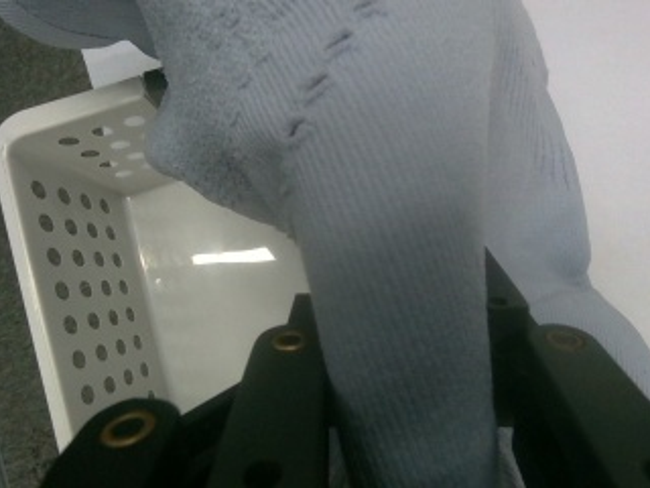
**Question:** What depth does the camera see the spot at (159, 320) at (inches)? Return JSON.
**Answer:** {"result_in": 10.4}

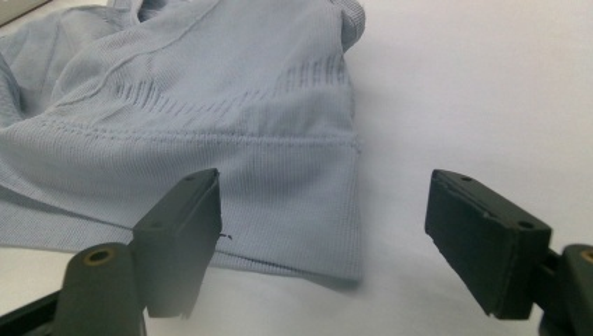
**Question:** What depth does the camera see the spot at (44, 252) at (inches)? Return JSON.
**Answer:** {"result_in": 5.5}

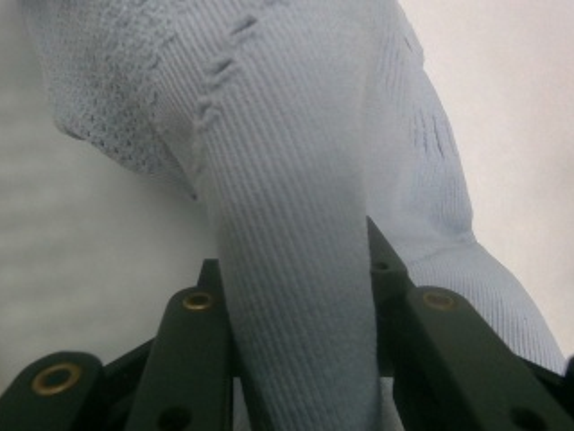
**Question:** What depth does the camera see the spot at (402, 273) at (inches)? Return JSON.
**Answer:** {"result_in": 3.3}

